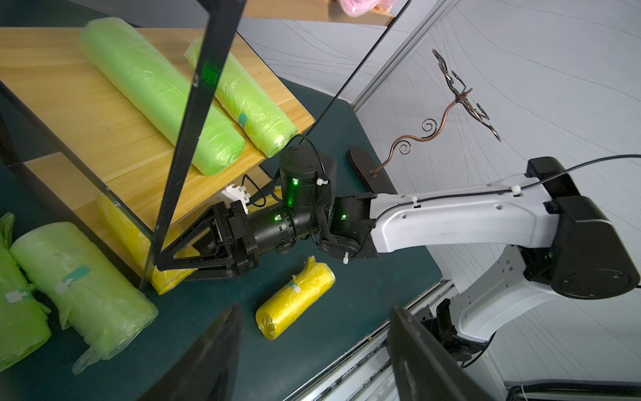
> If the picture loses rows of pixels from its bottom, does the lime green roll located at <119, 50> outlast the yellow roll located at <279, 312>?
[A] no
[B] yes
[B] yes
> Making a collage where they overlap and the real depth order is kept, which of the lime green roll located at <119, 50> or the yellow roll located at <279, 312> goes behind?
[A] the yellow roll
[B] the lime green roll
[A] the yellow roll
> Starting at the lime green roll located at <119, 50> in the picture, which direction, left or right, leads horizontally to the yellow roll located at <279, 312>?
[A] left
[B] right
[B] right
> Is 'go left' good advice for getting the gripper to the yellow roll located at <279, 312>, judging by the camera view?
[A] yes
[B] no
[A] yes
> Is the lime green roll located at <119, 50> closer to the image's right edge than to its left edge?
[A] no
[B] yes
[A] no
